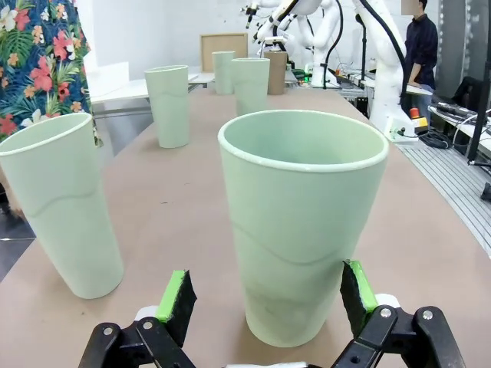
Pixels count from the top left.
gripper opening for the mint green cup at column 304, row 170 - 74 millimeters
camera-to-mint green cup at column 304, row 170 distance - 105 millimeters
